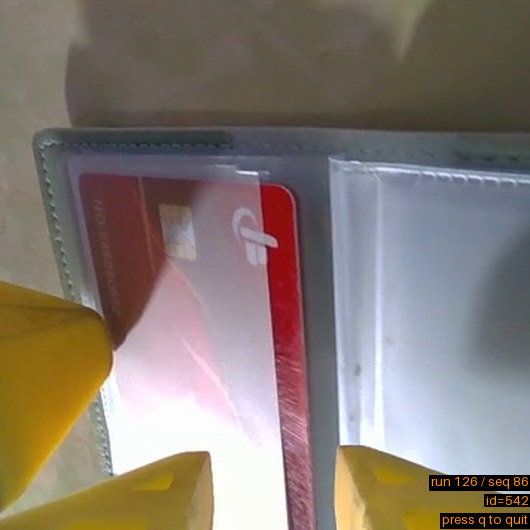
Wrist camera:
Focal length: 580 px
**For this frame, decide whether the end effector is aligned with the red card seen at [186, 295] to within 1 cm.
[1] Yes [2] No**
[2]

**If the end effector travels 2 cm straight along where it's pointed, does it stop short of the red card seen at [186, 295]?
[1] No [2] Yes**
[2]

